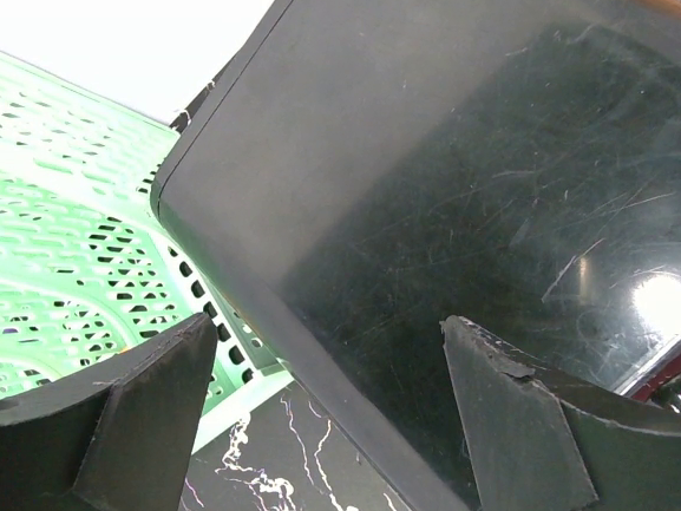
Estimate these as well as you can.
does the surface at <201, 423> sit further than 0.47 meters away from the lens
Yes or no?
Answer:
no
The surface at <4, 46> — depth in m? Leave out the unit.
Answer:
0.298
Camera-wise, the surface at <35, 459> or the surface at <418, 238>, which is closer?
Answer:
surface at <35, 459>
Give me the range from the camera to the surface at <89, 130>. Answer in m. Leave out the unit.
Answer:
0.319
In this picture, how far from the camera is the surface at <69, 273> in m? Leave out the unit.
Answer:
0.329
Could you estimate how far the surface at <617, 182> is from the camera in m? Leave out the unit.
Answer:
0.140
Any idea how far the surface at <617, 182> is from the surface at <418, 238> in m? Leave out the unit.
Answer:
0.063
